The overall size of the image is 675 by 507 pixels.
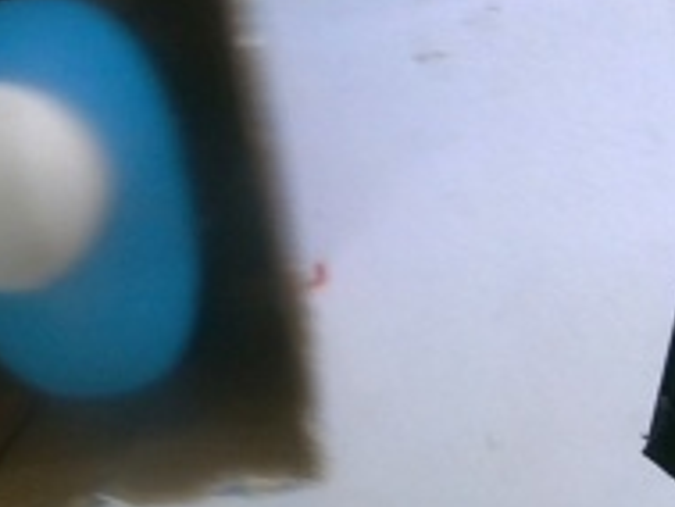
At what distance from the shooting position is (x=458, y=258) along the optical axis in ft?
1.060

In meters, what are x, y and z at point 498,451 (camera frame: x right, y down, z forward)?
(0.066, 0.083, 0.341)

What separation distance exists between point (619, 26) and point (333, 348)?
162mm

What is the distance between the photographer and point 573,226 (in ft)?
1.065

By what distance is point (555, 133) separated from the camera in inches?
12.47

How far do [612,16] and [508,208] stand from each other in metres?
0.079

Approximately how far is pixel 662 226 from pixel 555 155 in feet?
0.167

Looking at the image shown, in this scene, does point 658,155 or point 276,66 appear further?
point 658,155

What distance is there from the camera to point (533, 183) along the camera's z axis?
320 mm

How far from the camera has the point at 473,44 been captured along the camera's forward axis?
12.10 inches

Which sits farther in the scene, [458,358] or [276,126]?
[458,358]

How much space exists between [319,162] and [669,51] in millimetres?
135

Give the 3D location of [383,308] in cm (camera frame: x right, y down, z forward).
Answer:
(1.8, 2.3, 32.4)

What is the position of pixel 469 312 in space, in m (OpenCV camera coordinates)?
(0.052, 0.024, 0.328)

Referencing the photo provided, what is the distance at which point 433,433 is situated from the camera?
13.27 inches

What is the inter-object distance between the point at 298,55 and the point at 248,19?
24 millimetres

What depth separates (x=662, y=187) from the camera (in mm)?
325

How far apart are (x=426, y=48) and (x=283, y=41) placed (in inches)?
2.13

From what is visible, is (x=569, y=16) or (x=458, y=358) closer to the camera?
(x=569, y=16)

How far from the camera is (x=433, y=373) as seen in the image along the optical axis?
1.088 feet

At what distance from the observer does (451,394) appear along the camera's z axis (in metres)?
0.334
